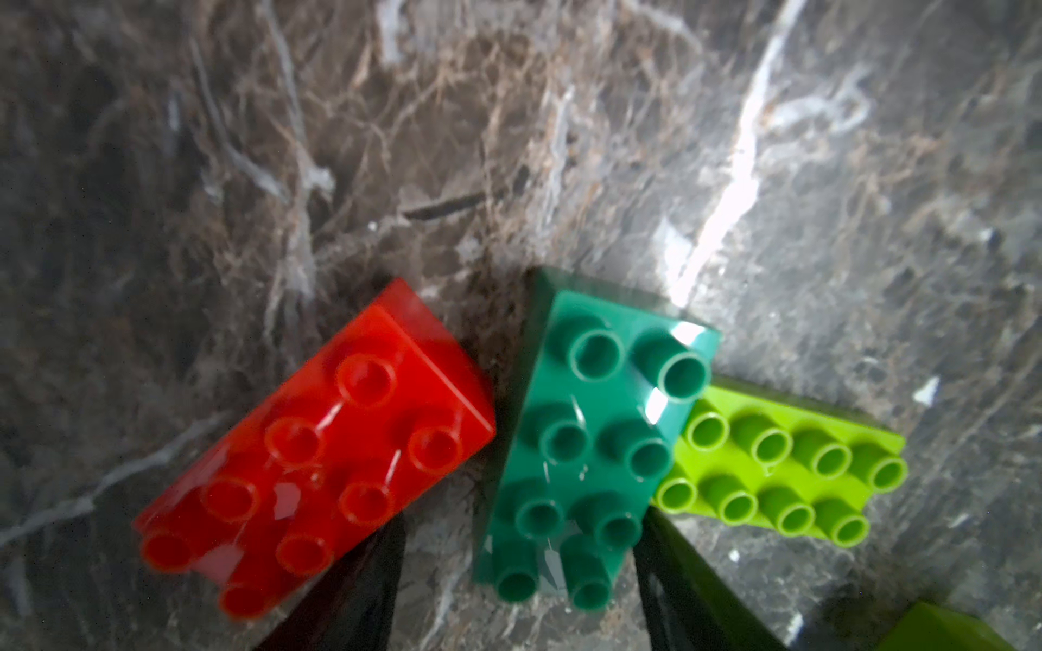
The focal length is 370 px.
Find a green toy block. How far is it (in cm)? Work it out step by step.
Pixel: (779, 464)
Edges: (769, 528), (803, 400)
Size in pixels = √((803 - 769)² + (528 - 400)²) = 132 px
Actual size ≈ 3.1 cm
Distance from the camera = focal length × actual size / size in pixels = 370 × 3.1 / 132 = 8.7 cm
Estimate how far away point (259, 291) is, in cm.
7.6
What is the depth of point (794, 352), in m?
0.090
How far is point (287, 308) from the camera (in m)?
0.078
